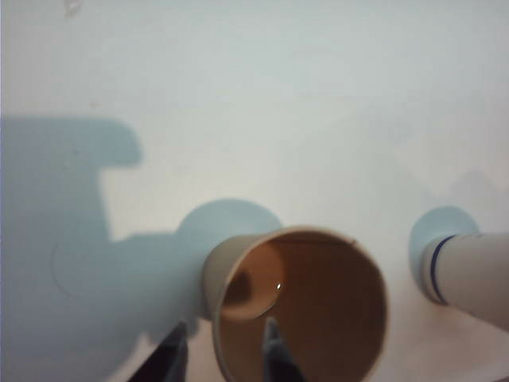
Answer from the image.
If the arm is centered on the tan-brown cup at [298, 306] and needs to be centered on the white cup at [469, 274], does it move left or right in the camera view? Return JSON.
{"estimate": "right"}

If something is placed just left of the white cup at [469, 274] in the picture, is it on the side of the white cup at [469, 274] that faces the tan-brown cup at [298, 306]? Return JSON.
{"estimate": "yes"}

